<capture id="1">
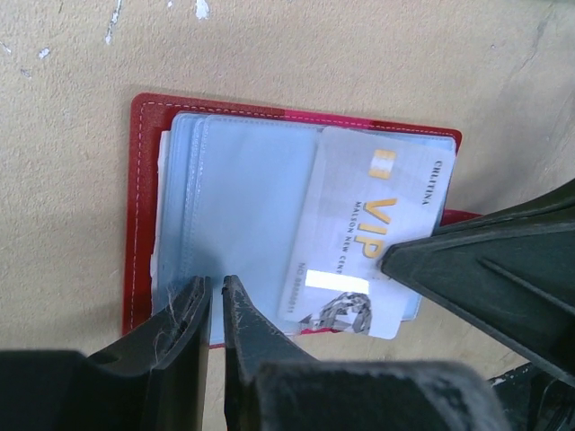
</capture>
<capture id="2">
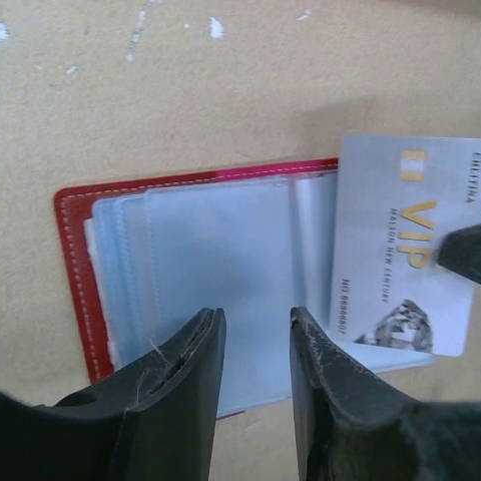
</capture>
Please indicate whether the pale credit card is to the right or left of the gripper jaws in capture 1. Right
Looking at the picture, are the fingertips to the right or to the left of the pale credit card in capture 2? Left
